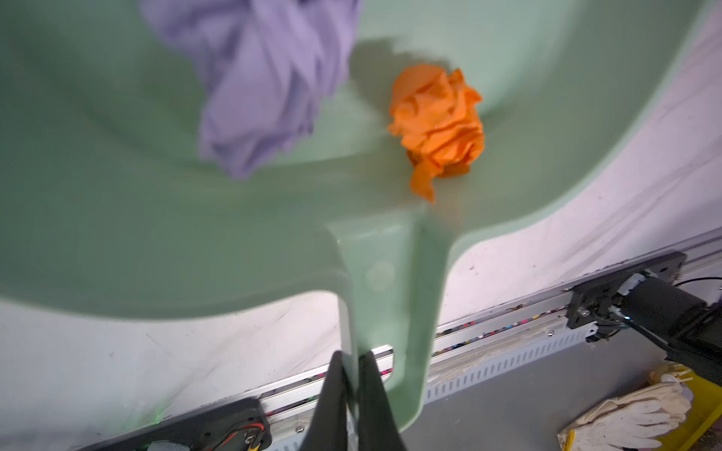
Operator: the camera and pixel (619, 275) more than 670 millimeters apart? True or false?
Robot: False.
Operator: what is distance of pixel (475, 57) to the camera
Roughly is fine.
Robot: Around 75 millimeters.
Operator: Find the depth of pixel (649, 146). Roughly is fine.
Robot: Around 269 millimeters.
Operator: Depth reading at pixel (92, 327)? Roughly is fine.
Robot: Around 181 millimeters.
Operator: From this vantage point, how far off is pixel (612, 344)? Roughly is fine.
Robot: Around 432 millimeters.
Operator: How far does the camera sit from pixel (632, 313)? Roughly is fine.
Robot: Around 338 millimeters.
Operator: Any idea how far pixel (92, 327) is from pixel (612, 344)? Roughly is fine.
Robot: Around 686 millimeters.
